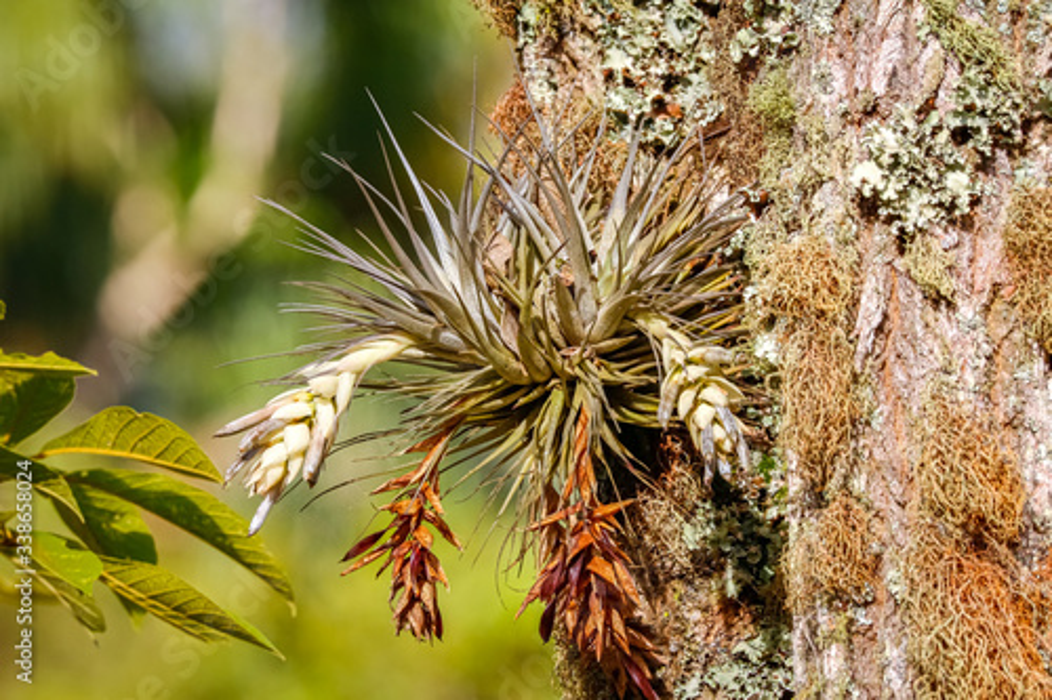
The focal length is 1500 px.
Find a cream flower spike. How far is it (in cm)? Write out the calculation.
Pixel: (301, 423)
Edge pixels: (249, 532), (388, 335)
Size in pixels = √((388 − 249)² + (532 − 335)²) = 241 px
Actual size ≈ 9.3 cm
Depth = focal length × actual size / size in pixels = 1500 × 9.3 / 241 = 57.9 cm
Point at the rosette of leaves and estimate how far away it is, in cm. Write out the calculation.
Pixel: (527, 364)
Edge pixels: (409, 629), (636, 141)
Size in pixels = √((636 − 409)² + (629 − 141)²) = 538 px
Actual size ≈ 23.8 cm
Depth = focal length × actual size / size in pixels = 1500 × 23.8 / 538 = 66.4 cm
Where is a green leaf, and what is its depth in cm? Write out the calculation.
Pixel: (192, 518)
Edge pixels: (76, 471), (291, 583)
Size in pixels = √((291 − 76)² + (583 − 471)²) = 242 px
Actual size ≈ 9.9 cm
Depth = focal length × actual size / size in pixels = 1500 × 9.9 / 242 = 61.4 cm
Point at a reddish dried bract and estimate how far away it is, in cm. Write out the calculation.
Pixel: (411, 545)
Edge pixels: (413, 635), (421, 444)
Size in pixels = √((421 − 413)² + (635 − 444)²) = 191 px
Actual size ≈ 8.4 cm
Depth = focal length × actual size / size in pixels = 1500 × 8.4 / 191 = 66.0 cm
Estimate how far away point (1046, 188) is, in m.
0.605
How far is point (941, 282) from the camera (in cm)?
61.0
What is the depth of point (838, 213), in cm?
63.3
